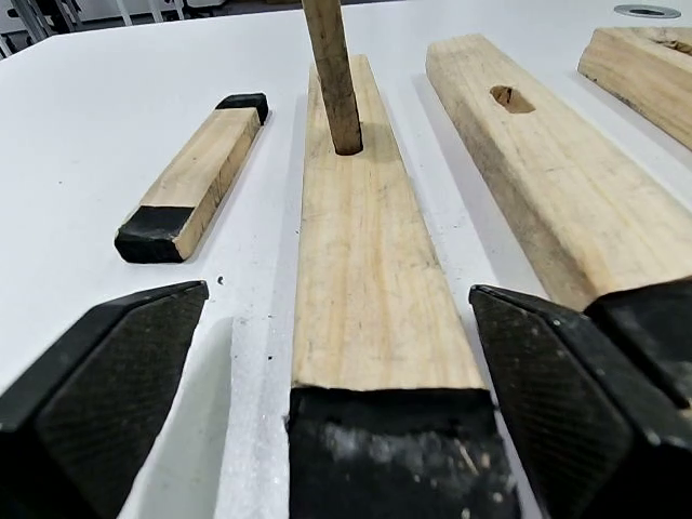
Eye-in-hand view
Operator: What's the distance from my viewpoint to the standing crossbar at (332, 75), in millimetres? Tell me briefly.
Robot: 106 mm.
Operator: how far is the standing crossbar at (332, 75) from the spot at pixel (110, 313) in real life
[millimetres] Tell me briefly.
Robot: Around 93 mm.
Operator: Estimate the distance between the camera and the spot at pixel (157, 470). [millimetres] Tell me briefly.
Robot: I'd estimate 80 mm.
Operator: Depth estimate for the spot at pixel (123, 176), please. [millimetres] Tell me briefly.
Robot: Roughly 171 mm.
